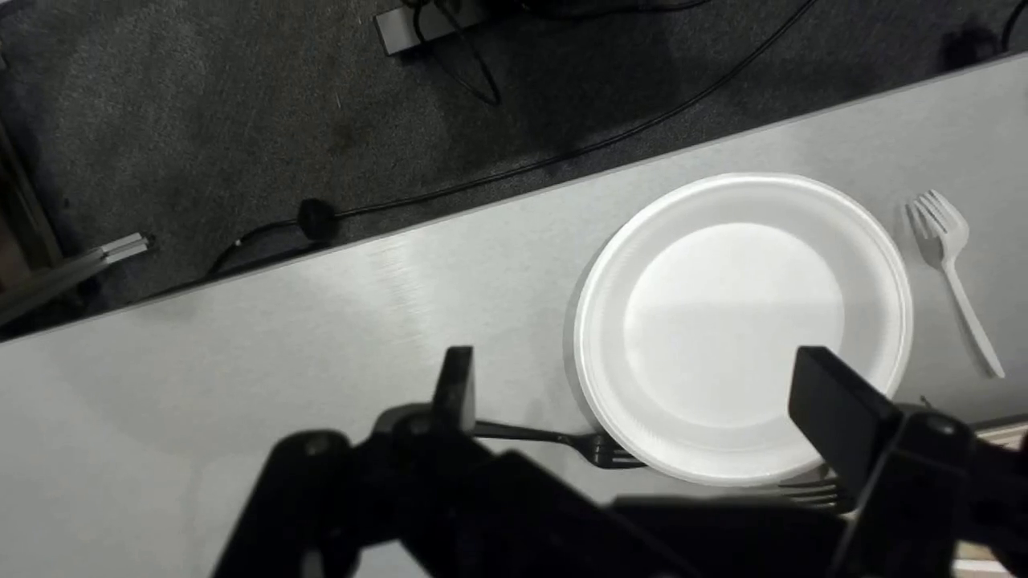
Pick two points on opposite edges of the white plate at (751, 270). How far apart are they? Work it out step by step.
Real span ≈ 22.5 cm
Edge pixels: (617, 440), (865, 210)
Span in pixels = √((865 − 617)² + (440 − 210)²) = 338 px
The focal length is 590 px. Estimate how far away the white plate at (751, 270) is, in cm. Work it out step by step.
Distance = focal length × real span / span in pixels = 590 × 22.5 / 338 = 39.3 cm
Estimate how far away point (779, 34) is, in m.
1.120
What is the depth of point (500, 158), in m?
1.193
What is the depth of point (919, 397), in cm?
43.2
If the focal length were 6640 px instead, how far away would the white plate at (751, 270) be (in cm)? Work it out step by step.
Distance = focal length × real span / span in pixels = 6640 × 22.5 / 338 = 442.0 cm
